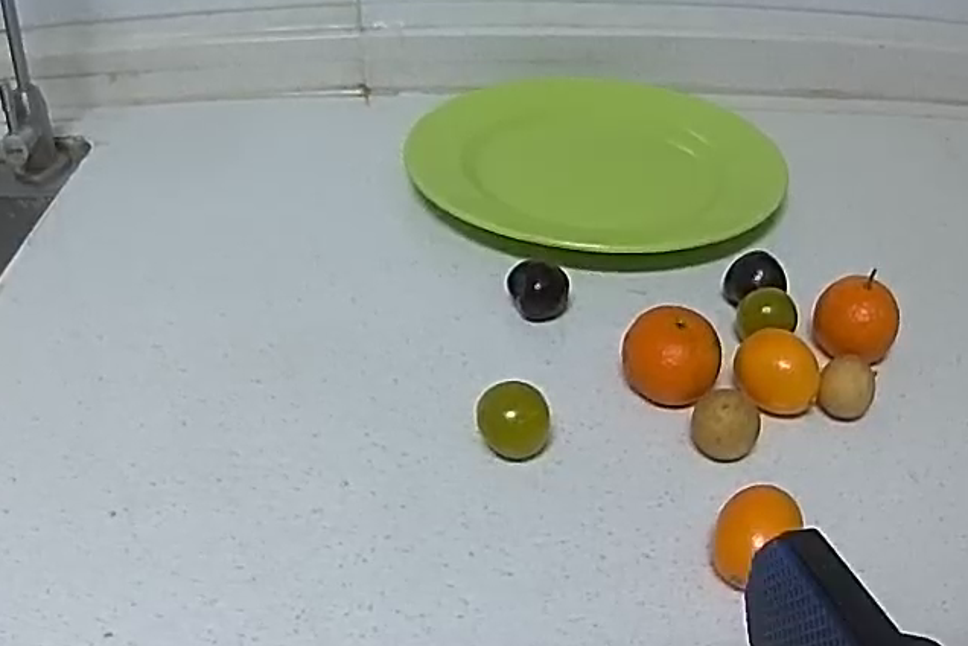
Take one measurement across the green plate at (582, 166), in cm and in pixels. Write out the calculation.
Real span ≈ 21.1 cm
Edge pixels: (406, 147), (786, 185)
Span in the image = sqrt((786 - 406)^2 + (185 - 147)^2) = 382 px
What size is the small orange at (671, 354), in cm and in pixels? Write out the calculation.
Real span ≈ 3.9 cm
Edge pixels: (671, 307), (671, 407)
Span in the image = 407 - 307 = 100 px
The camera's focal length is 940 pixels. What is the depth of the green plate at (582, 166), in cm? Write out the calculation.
Depth = focal length * real span / span in the image = 940 * 21.1 / 382 = 51.9 cm
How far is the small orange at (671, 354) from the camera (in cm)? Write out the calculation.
Depth = focal length * real span / span in the image = 940 * 3.9 / 100 = 36.7 cm
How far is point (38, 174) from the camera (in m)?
0.578
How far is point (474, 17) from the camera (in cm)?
62.2
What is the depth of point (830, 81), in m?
0.605
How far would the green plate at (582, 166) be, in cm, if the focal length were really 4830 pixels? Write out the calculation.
Depth = focal length * real span / span in the image = 4830 * 21.1 / 382 = 266.8 cm
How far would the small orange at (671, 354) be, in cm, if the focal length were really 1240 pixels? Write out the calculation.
Depth = focal length * real span / span in the image = 1240 * 3.9 / 100 = 48.4 cm
